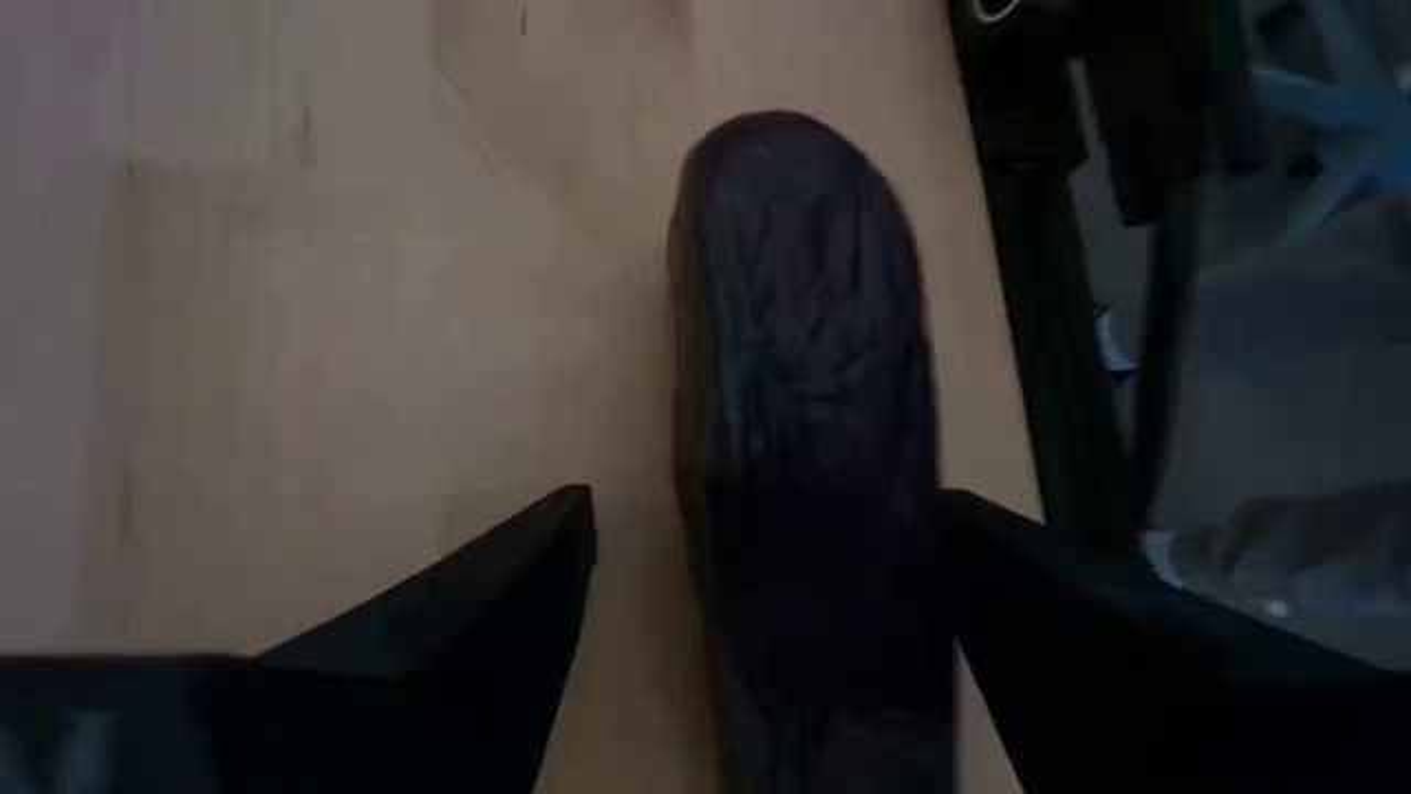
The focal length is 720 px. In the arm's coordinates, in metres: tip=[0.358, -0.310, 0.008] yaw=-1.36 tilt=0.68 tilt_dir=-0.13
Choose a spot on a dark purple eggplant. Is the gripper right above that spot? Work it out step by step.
Dark purple eggplant: pixel (805, 420)
Going straight down, the gripper lands at: (776, 528)
Gap right in the image ≈ -0.004 m
Gap up in the image ≈ 0.012 m
Image right, in the arm's axes = (cos(yaw), sin(yaw)) = (cos(-1.36), sin(-1.36)) = (0.209, -0.978)
Image up, in the arm's axes = (-sin(yaw), cos(yaw)) = (0.978, 0.209)
Move = gap right × image right + gap up × image up = -0.004 × (0.209, -0.978) + 0.012 × (0.978, 0.209) = (0.011, 0.006) m
Goal = tip + move = (0.358, -0.310) + (0.011, 0.006) = (0.369, -0.304) m
Distance to move = √(0.011² + 0.006²) = 0.013 m
Lined up (within 0.02 m)? 0.013 < 0.02, so yes
